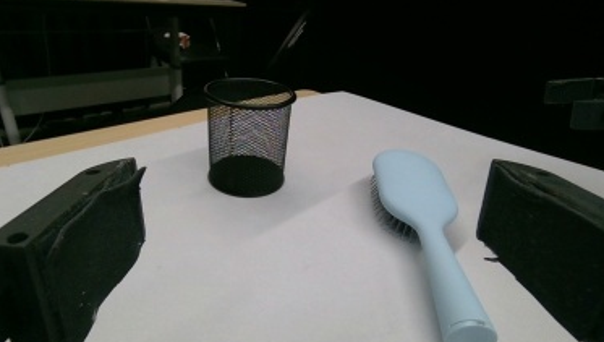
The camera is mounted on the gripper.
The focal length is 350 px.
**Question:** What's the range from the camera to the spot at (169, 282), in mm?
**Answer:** 245 mm.

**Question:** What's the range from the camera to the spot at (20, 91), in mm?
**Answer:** 1354 mm.

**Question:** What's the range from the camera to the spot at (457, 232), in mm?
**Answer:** 346 mm.

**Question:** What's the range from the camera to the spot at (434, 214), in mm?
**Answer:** 304 mm.

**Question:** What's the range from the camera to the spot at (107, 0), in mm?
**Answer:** 994 mm.

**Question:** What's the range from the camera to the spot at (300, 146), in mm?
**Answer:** 480 mm.

